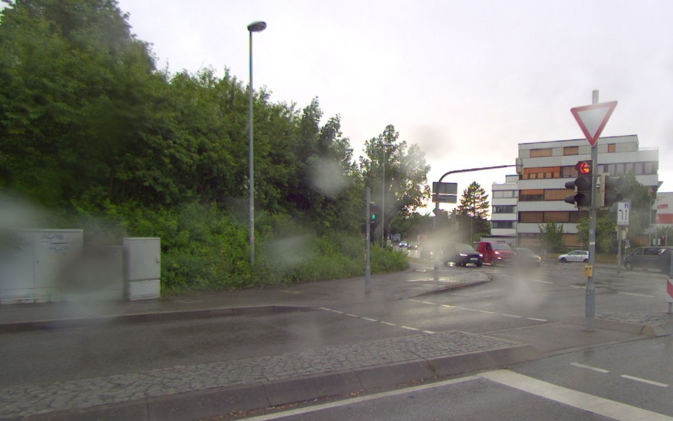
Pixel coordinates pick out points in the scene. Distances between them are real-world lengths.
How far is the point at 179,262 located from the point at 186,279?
1.60ft

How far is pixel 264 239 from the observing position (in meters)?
17.9

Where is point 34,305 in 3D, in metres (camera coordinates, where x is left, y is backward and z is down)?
(6.42, -10.94, 1.99)

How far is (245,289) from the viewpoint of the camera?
14.2 meters

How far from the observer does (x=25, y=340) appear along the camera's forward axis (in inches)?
425

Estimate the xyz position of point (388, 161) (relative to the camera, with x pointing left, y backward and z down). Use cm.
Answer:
(-573, -5199, -503)

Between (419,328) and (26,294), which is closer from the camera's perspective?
(419,328)

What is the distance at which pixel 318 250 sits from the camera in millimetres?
21747

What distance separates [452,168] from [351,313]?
69.1 ft

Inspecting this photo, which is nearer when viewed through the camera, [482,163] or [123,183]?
[123,183]

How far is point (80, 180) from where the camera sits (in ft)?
49.8

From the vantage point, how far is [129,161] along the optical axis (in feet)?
49.6

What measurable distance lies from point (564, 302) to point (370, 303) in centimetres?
520

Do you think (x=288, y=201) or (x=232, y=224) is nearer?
(x=232, y=224)

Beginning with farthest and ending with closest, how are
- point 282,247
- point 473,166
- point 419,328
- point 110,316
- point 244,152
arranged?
point 473,166 > point 244,152 > point 282,247 > point 110,316 > point 419,328

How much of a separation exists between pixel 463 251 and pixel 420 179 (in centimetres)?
1685

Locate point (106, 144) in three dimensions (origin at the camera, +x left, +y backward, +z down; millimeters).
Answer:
(6585, -14858, -1783)

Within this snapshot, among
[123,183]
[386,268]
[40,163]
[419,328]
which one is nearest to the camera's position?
[419,328]

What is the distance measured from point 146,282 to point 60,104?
5.28 metres

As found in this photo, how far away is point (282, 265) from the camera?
55.1 feet

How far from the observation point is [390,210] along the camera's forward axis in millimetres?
46795

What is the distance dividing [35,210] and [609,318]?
14323 millimetres

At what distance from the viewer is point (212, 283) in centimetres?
1407
